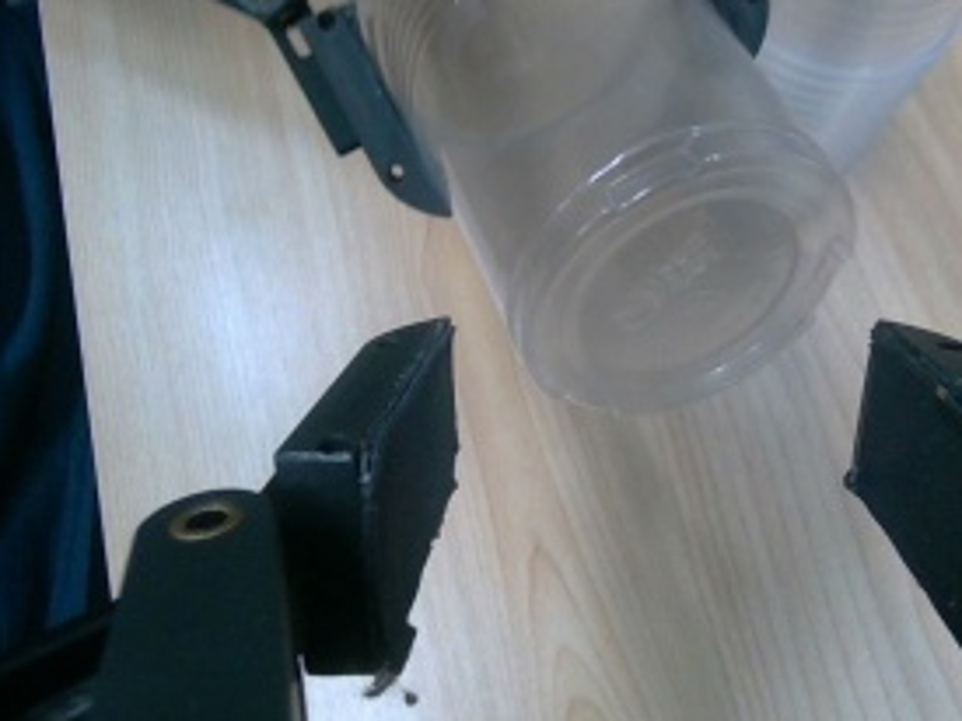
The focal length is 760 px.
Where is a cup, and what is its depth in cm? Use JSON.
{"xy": [652, 204], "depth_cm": 9.2}
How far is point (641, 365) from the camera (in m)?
0.112
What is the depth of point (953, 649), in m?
0.239
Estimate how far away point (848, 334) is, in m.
0.269
